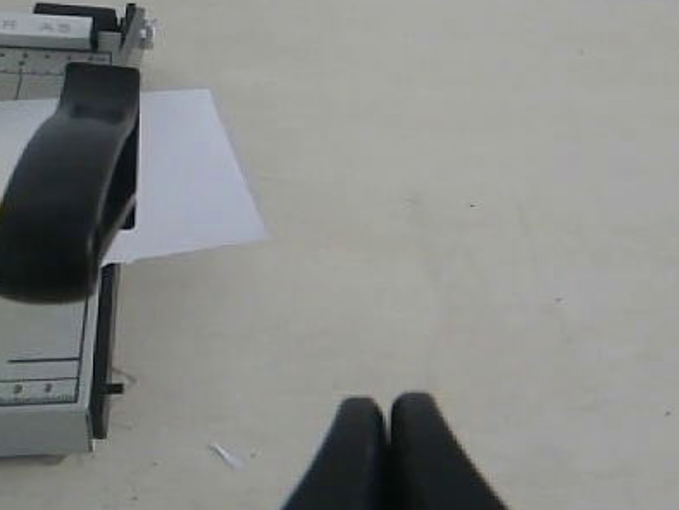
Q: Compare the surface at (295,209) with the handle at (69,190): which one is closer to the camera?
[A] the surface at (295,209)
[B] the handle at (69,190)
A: B
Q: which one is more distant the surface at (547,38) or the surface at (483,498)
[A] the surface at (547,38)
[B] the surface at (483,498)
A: A
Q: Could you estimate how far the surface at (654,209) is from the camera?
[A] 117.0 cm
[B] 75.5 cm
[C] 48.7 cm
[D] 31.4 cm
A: C
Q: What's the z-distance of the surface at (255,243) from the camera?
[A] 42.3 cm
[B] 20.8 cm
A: A
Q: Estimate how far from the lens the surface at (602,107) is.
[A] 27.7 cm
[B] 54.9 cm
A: B
